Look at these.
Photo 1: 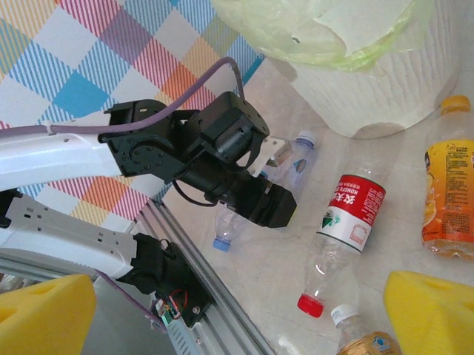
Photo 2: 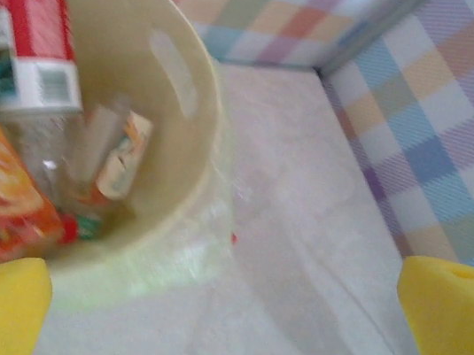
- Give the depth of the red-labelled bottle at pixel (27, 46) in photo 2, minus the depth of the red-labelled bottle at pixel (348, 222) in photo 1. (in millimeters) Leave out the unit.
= -132
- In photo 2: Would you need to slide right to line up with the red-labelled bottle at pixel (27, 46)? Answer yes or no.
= no
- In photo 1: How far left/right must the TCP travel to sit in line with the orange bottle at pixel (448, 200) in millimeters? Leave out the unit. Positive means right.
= +229
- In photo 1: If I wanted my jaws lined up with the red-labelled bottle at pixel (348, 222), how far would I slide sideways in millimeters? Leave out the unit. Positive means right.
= +144
